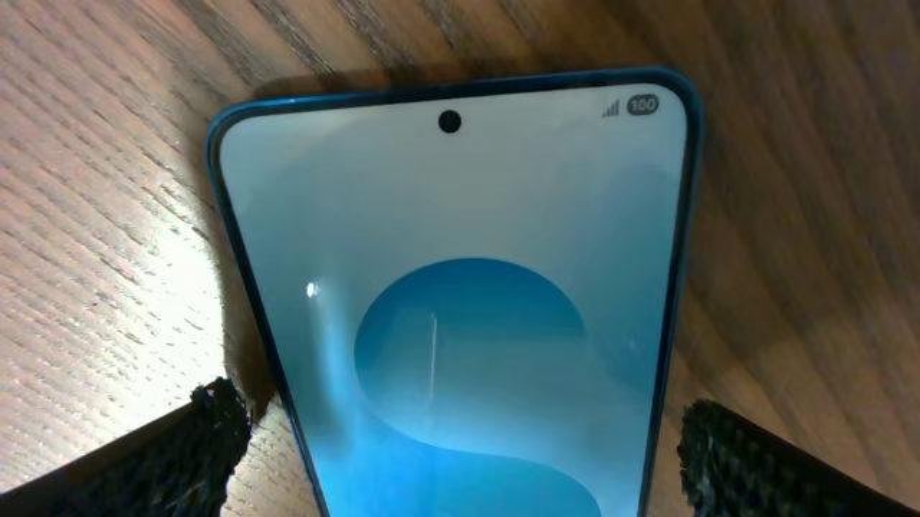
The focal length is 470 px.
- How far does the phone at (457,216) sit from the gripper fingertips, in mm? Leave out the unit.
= 44
